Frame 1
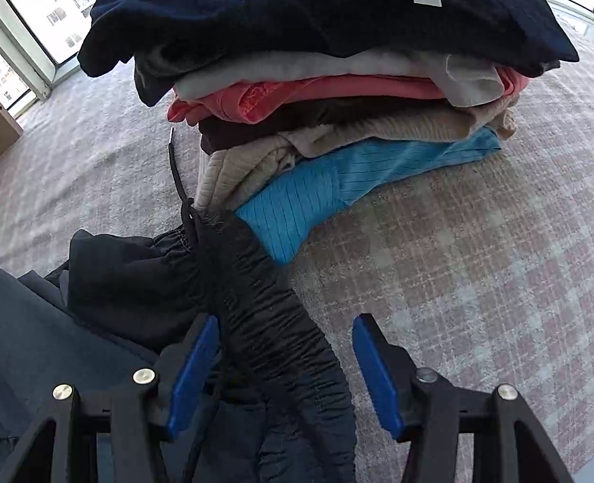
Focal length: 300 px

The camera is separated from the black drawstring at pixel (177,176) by 22.3 centimetres.
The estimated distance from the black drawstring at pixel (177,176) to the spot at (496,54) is 23.7 centimetres.
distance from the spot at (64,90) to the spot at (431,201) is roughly 56.4 centimetres
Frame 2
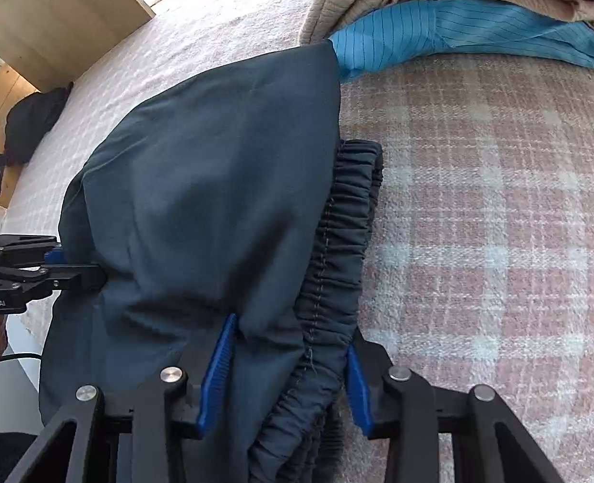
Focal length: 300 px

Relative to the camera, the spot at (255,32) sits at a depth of 22.3 centimetres.
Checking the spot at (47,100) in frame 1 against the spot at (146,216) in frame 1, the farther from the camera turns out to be the spot at (47,100) in frame 1.
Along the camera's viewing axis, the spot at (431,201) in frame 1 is 18.8 centimetres out.
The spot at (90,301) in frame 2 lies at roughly 15.5 centimetres from the camera.
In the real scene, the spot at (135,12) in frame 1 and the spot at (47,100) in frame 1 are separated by 50.9 centimetres, point to point.
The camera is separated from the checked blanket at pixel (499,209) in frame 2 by 10.9 centimetres.
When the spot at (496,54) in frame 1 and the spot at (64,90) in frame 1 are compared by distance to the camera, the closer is the spot at (496,54) in frame 1.
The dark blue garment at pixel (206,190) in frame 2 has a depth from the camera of 11.0 centimetres.
